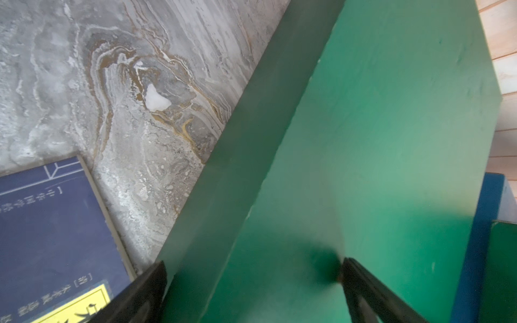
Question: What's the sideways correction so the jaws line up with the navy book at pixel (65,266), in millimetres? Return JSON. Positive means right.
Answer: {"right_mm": -129}

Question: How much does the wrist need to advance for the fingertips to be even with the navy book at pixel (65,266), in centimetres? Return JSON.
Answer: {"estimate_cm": 1.9}

